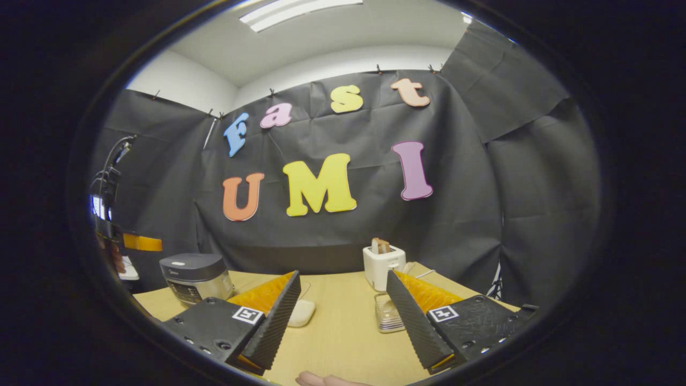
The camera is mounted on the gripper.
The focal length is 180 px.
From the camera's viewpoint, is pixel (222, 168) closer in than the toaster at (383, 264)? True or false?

False

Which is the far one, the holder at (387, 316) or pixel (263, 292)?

The more distant is the holder at (387, 316).

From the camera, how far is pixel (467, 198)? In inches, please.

I'd estimate 26 inches.

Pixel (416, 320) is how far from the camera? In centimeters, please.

7 centimeters.

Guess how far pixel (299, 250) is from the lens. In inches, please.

Its depth is about 33 inches.

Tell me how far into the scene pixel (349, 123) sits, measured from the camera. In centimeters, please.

It's roughly 86 centimeters from the lens.

